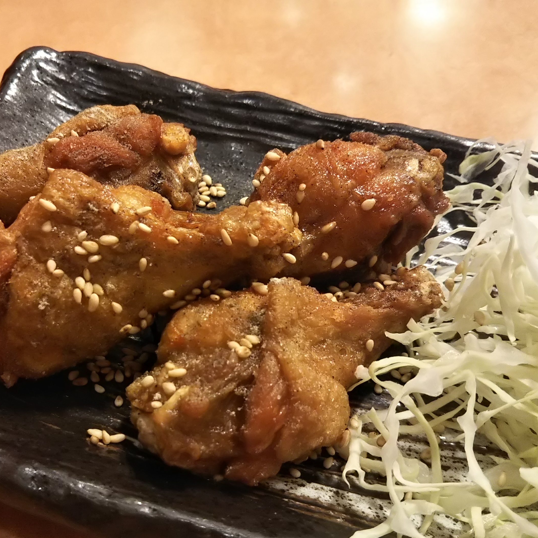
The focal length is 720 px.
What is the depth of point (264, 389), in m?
0.15
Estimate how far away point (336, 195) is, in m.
0.18
